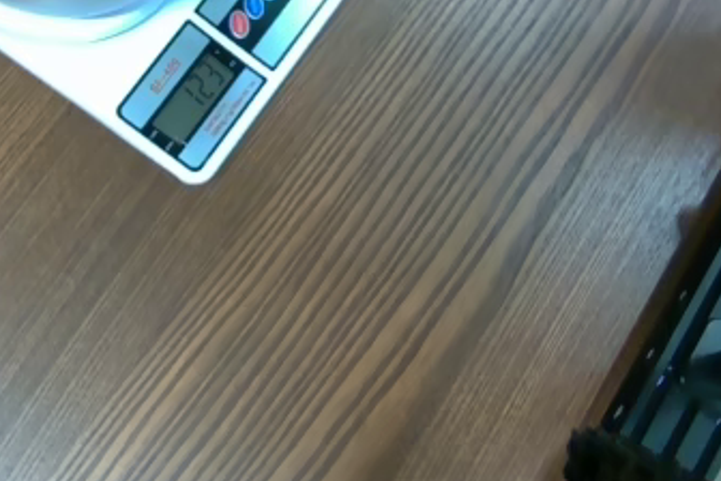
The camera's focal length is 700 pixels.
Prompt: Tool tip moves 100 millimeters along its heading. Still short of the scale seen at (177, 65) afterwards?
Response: Yes.

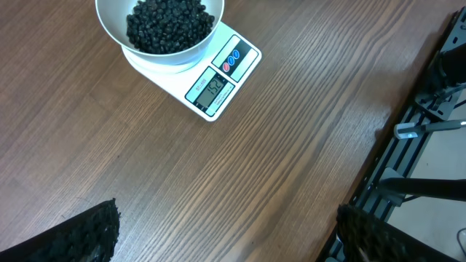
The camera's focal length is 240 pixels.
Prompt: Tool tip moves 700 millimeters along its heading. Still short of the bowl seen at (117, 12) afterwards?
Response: No.

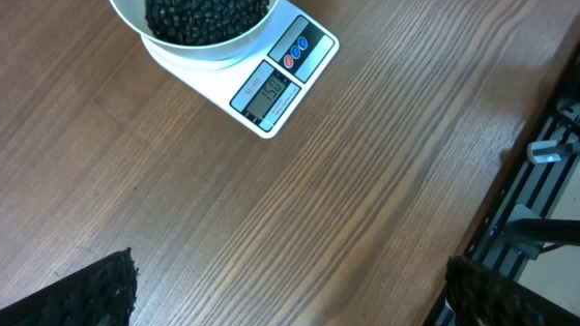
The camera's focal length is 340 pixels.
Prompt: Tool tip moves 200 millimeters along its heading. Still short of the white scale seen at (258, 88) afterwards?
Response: Yes.

